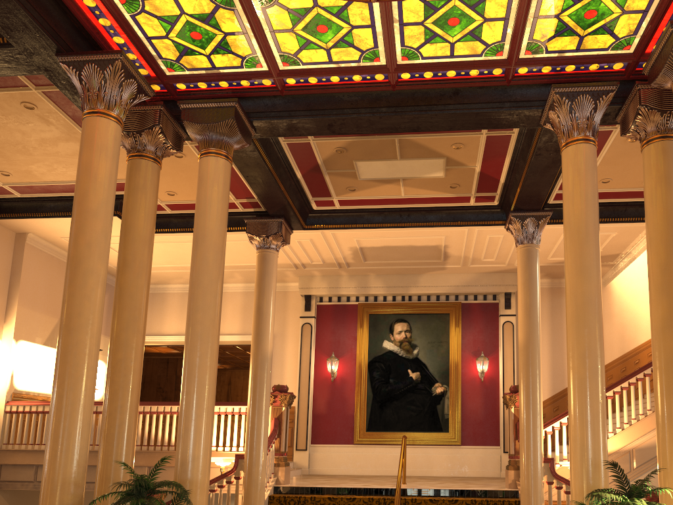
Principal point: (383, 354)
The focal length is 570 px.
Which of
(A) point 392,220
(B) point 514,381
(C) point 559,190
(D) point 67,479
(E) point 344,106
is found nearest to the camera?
(D) point 67,479

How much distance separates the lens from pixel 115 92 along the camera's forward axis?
5.53 m

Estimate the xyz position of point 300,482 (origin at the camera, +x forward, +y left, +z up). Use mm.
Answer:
(10781, 1491, -2413)

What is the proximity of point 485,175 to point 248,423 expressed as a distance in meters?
5.21

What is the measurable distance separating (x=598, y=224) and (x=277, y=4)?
3.72 meters

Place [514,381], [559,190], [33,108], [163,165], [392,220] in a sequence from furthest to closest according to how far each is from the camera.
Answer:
[514,381]
[392,220]
[559,190]
[163,165]
[33,108]

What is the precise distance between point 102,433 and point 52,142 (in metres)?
4.38

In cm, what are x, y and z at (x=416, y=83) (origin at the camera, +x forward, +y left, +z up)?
(626, -34, 297)

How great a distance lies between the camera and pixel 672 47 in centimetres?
497

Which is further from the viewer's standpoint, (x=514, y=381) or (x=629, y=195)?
(x=514, y=381)

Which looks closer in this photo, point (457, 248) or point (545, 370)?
point (457, 248)

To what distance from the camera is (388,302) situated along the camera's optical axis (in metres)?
14.1

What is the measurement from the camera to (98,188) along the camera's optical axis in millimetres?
5390

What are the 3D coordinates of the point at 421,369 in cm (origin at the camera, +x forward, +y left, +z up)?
(1379, -97, -37)

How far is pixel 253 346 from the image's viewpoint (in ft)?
30.1

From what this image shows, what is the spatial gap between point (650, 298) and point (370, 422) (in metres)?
8.77

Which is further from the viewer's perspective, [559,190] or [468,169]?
[559,190]

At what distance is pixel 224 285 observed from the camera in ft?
48.6

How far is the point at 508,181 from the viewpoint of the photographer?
28.0ft

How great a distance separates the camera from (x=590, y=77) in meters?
6.12

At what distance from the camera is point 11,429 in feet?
35.2

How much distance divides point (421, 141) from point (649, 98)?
2.82 m

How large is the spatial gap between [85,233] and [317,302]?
29.7 ft
